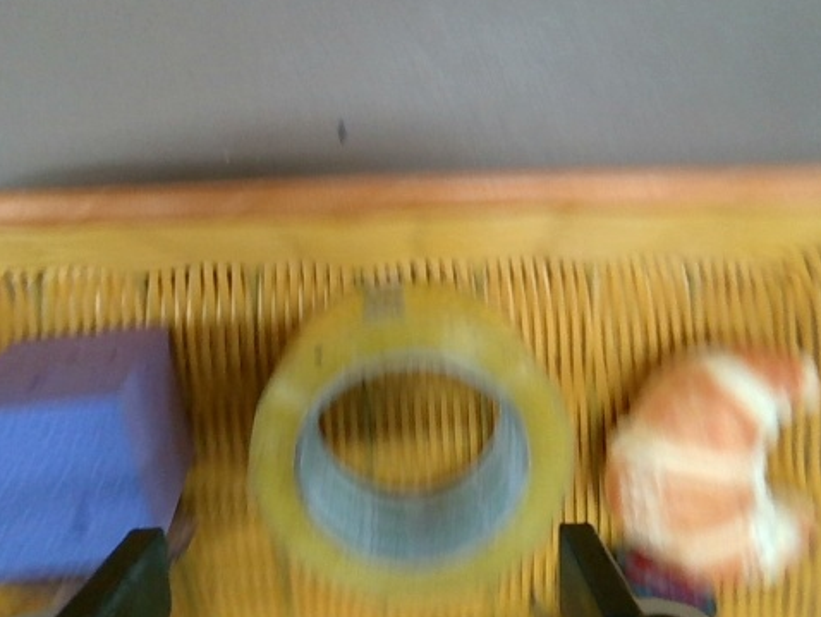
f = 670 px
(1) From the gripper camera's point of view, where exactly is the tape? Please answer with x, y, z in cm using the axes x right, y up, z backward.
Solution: (1.4, -9.3, -24.9)
